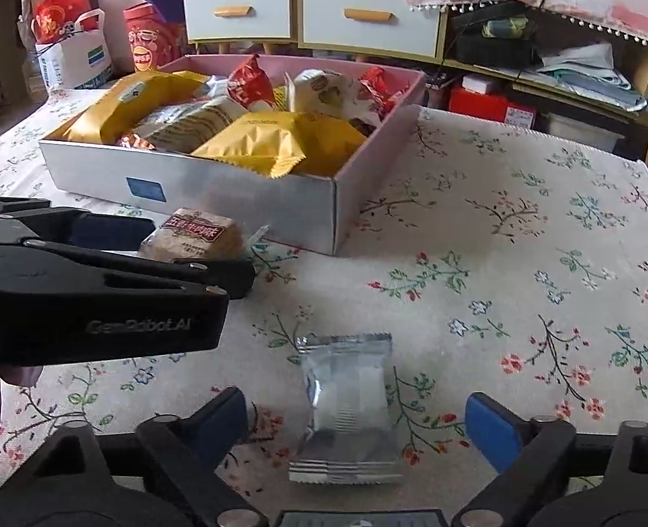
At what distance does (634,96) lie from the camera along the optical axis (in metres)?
0.737

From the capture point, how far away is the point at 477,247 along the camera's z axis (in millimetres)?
221

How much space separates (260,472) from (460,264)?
0.469 feet

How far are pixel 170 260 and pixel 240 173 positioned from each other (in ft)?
0.174

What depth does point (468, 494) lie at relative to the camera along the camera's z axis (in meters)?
0.124

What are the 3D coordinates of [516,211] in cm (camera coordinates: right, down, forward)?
(12.3, -3.6, 24.8)

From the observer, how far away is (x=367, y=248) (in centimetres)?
22.1

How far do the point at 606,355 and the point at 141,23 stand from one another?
1.555m

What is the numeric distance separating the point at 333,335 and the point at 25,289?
5.02 inches

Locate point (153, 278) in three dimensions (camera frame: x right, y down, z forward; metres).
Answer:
(-0.051, 0.004, 0.117)

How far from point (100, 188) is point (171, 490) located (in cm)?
25.3

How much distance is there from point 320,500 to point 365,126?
22.2 cm

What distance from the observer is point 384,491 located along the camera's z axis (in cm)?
12.8

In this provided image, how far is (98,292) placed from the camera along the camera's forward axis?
9.4cm

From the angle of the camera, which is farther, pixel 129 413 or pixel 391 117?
pixel 391 117

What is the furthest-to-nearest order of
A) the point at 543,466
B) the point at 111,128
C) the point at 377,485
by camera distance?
the point at 111,128 > the point at 377,485 > the point at 543,466

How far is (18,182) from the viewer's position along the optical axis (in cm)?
31.9

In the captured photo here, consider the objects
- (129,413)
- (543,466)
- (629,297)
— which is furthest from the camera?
(629,297)

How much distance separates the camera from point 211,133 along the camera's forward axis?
22.6 cm

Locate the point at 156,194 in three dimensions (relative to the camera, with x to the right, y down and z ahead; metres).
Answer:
(-0.101, -0.043, 0.237)

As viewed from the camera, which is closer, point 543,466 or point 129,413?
point 543,466

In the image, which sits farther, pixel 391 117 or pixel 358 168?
pixel 391 117

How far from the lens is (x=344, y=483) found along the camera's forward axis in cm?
12.8
